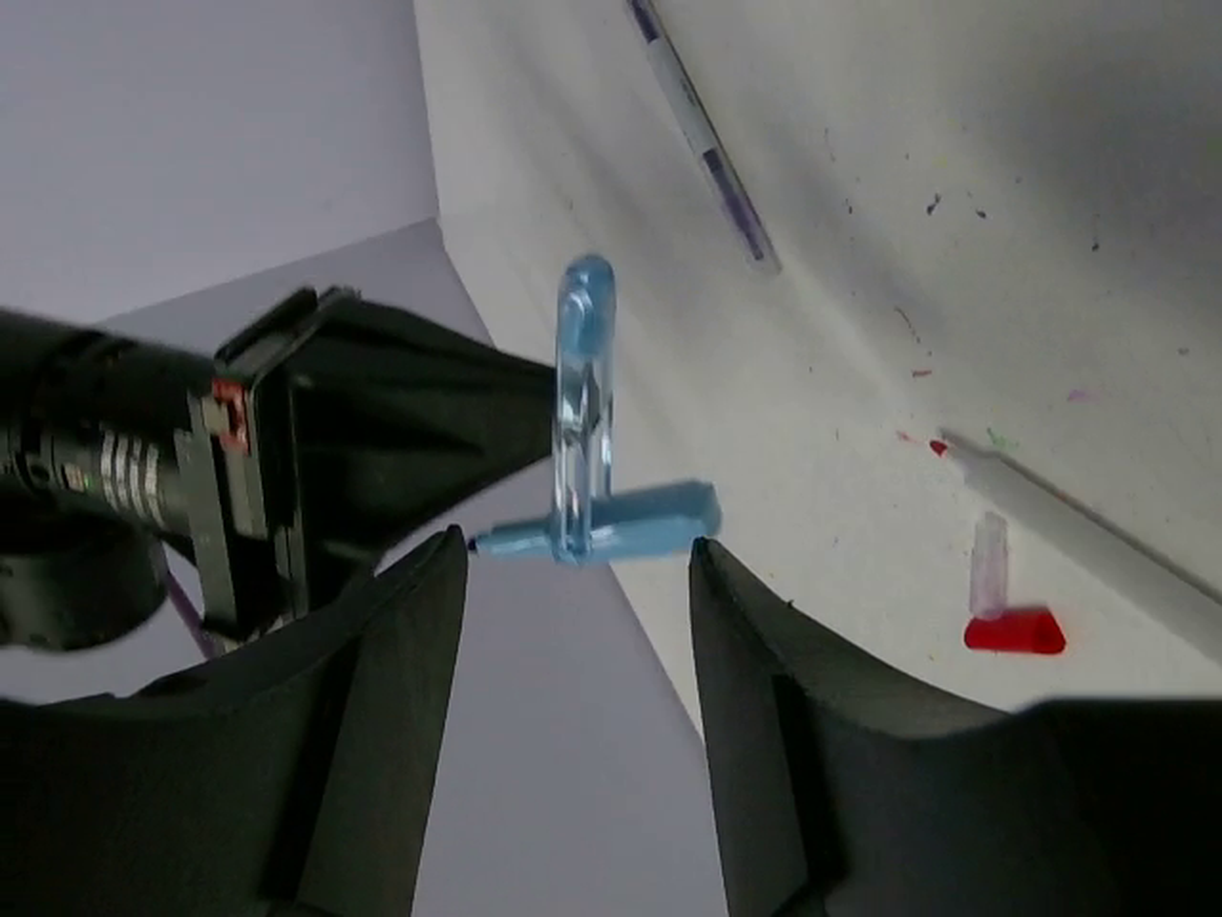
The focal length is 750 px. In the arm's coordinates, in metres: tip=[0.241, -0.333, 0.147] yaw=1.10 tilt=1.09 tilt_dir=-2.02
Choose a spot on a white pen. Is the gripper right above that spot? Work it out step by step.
White pen: pixel (669, 67)
Where the gripper would land: (1052, 351)
Error right in the picture ≈ -0.178 m
Error up in the picture ≈ 0.001 m
Picture right, in the arm's axes = (cos(yaw), sin(yaw)) = (cos(1.10), sin(1.10)) = (0.454, 0.891)
Picture up, in the arm's axes = (-sin(yaw), cos(yaw)) = (-0.891, 0.454)
Move = error right × picture right + error up × picture up = -0.178 × (0.454, 0.891) + 0.001 × (-0.891, 0.454) = (-0.082, -0.158) m
New position = tip + move = (0.241, -0.333) + (-0.082, -0.158) = (0.159, -0.491) m
Distance to move = √((-0.082)² + (-0.158)²) = 0.178 m
Lined up (within 0.02 m)? 0.178 ≥ 0.02, so no
